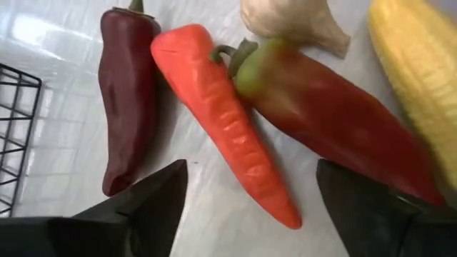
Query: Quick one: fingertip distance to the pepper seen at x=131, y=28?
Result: about 114 millimetres
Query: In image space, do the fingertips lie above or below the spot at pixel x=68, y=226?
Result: above
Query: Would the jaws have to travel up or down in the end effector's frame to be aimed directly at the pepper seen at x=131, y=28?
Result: up
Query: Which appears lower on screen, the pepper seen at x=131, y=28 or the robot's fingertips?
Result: the robot's fingertips
